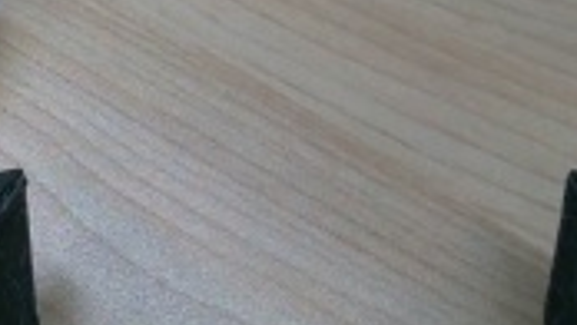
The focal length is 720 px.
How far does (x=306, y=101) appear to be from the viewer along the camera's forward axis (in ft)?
0.406

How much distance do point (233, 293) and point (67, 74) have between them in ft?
0.163

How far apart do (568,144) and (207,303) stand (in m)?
0.065

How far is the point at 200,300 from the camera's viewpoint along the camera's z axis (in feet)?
0.346

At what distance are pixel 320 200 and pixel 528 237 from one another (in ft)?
0.106

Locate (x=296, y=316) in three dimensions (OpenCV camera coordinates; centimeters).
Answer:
(0.1, 2.2, 10.5)

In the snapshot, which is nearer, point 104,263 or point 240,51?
point 104,263

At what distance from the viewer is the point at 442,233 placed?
11.3 centimetres

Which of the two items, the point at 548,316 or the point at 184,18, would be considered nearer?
the point at 548,316

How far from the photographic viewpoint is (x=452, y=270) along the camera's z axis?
4.34 inches

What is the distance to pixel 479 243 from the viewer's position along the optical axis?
11.3 cm

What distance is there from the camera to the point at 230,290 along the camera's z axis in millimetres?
107

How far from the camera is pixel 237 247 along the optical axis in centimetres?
11.0

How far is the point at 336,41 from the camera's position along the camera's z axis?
0.130 metres

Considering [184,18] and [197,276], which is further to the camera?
[184,18]

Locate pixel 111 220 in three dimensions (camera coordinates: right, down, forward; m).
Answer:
(-0.028, 0.009, 0.111)

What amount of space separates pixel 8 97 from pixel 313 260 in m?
0.059

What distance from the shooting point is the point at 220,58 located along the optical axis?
0.417 ft

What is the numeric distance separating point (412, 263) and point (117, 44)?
64 mm

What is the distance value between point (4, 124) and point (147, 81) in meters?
0.025

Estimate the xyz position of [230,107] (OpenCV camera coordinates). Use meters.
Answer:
(-0.010, -0.009, 0.122)
